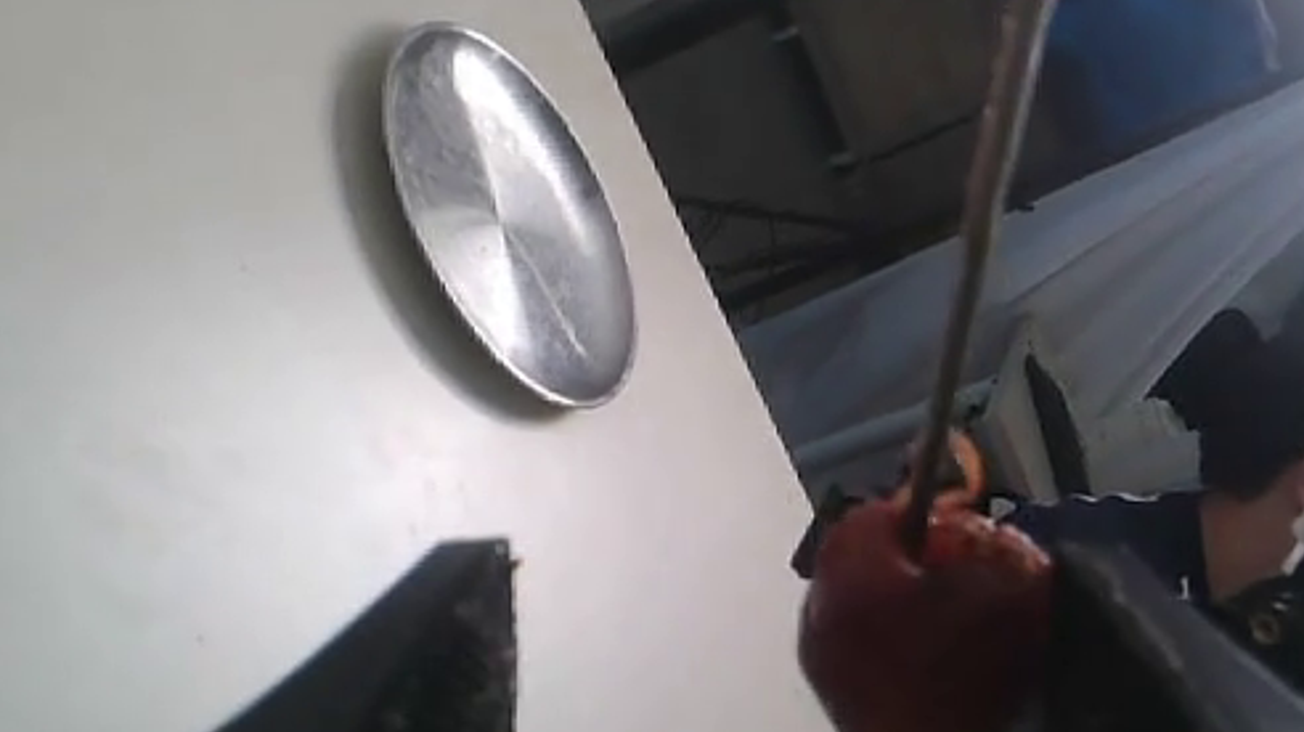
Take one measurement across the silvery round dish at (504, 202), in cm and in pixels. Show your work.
Actual size ≈ 20.3 cm
Edges: (416, 28), (602, 400)
Apparent size = √((602 - 416)² + (400 - 28)²) = 416 px
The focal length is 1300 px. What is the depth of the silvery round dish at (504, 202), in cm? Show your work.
Distance from the camera = focal length × actual size / apparent size = 1300 × 20.3 / 416 = 63.4 cm
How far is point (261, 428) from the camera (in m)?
0.449
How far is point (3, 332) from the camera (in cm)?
37.1
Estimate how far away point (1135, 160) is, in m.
2.288
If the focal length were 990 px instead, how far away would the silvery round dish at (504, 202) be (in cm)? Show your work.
Distance from the camera = focal length × actual size / apparent size = 990 × 20.3 / 416 = 48.3 cm
